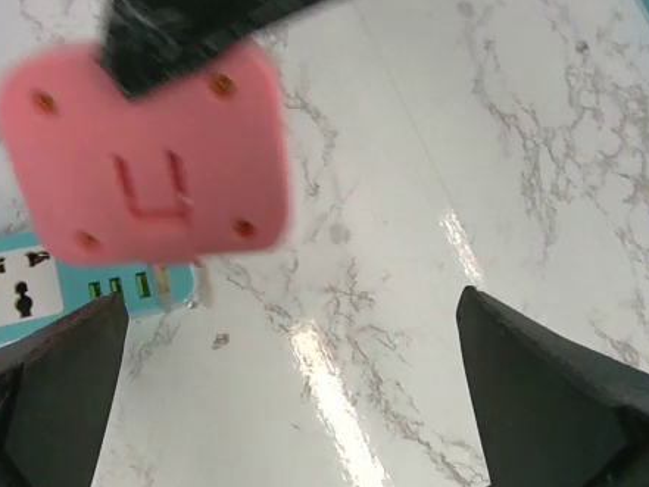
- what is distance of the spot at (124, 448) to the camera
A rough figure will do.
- Approximately 28 cm
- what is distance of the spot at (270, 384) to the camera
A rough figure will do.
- Approximately 31 cm
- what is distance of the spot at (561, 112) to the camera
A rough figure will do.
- Approximately 41 cm
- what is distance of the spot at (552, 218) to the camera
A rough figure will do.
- Approximately 39 cm
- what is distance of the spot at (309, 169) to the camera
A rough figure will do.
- Approximately 35 cm
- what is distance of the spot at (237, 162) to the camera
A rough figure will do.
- Approximately 13 cm
